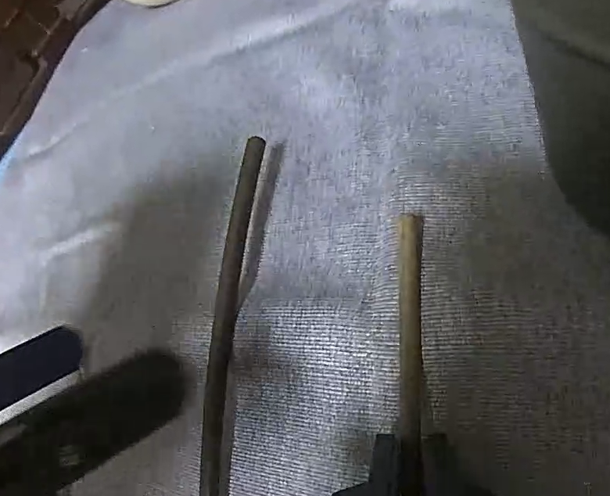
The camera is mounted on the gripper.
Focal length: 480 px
Comparing how far the spot at (338, 429) and the spot at (72, 314) are from the camera, the nearer is the spot at (338, 429).
The spot at (475, 111) sits one hundred fifty-six millimetres from the camera.
Of the spot at (540, 254) and the spot at (299, 177), the one sitting further away is the spot at (299, 177).
